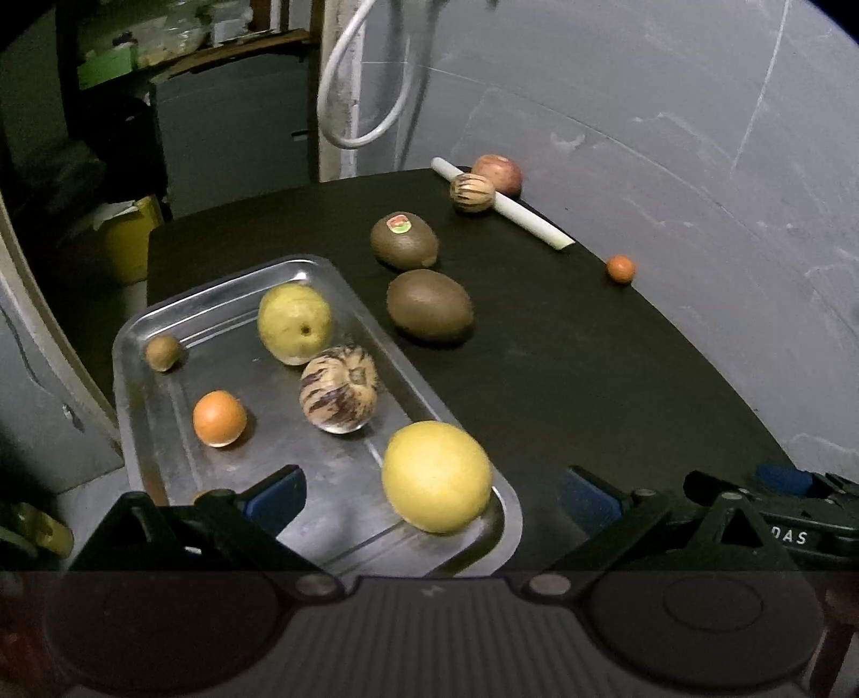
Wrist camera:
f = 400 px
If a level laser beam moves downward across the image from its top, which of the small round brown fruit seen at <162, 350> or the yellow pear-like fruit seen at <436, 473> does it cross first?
the small round brown fruit
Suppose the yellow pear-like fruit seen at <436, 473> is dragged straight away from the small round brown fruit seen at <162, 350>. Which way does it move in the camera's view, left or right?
right
